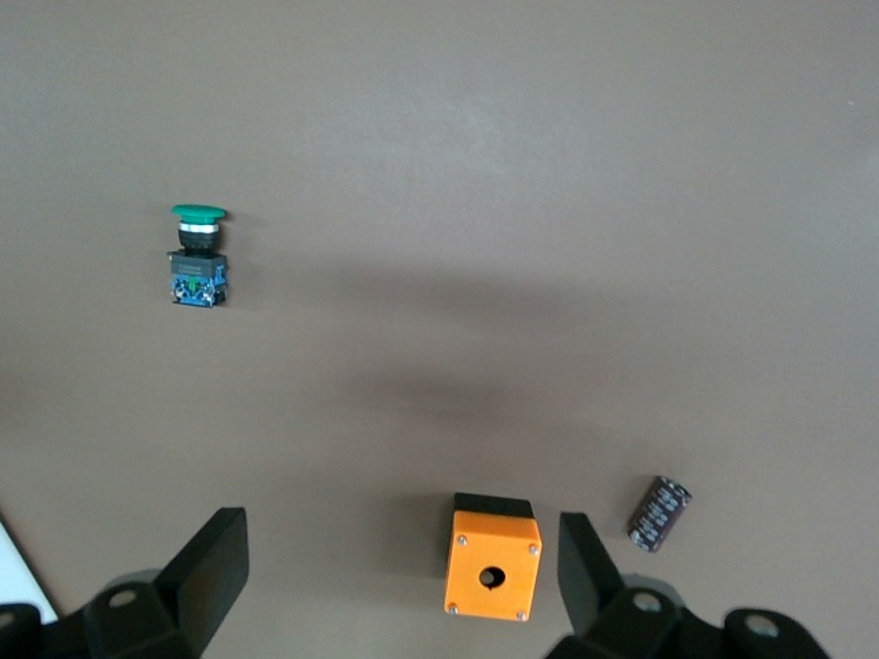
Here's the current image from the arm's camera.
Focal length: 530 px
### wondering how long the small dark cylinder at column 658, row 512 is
6.6 cm

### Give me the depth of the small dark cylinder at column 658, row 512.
46.4 cm

